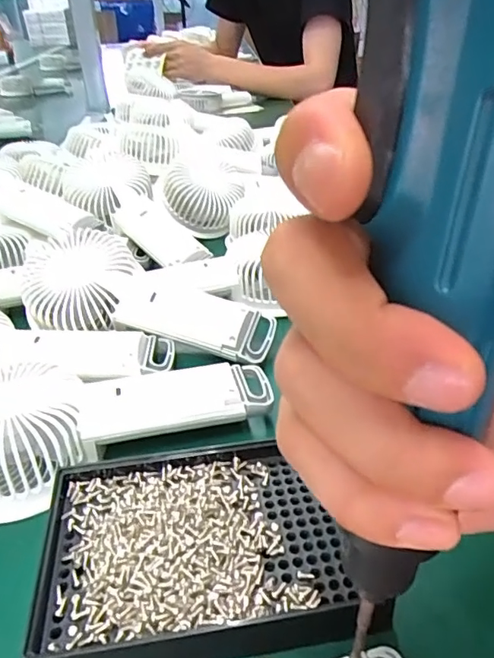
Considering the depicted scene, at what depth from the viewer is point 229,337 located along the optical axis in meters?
0.341

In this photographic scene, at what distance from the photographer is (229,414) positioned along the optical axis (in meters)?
0.284

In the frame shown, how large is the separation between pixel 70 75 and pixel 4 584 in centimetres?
169.0

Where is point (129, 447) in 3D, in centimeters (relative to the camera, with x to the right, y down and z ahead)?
(-6.4, 6.5, 27.9)

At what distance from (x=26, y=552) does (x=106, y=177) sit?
1.081ft

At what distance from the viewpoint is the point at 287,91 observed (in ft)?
3.626

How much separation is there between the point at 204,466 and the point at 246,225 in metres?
0.275

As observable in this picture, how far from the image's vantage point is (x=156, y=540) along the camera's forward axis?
21.4 centimetres

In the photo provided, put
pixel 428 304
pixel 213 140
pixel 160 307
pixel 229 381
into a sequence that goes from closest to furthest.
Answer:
pixel 428 304 < pixel 229 381 < pixel 160 307 < pixel 213 140

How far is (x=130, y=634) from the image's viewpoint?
0.630 feet

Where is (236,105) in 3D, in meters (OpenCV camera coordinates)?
(-0.021, -0.450, 1.035)

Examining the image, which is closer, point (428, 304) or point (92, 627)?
point (428, 304)

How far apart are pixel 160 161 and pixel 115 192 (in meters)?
0.096

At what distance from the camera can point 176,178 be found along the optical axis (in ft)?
1.611

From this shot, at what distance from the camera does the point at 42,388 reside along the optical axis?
0.270 meters

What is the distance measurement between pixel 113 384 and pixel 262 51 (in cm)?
144.7

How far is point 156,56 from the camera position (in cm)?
102.6

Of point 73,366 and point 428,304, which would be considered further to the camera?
point 73,366

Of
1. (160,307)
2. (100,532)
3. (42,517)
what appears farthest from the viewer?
(160,307)

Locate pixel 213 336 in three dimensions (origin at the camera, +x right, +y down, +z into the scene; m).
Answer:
(-0.023, 0.005, 0.342)

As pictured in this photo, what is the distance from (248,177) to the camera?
533 mm

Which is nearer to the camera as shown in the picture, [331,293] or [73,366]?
[331,293]

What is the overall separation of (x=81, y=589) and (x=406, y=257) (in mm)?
189
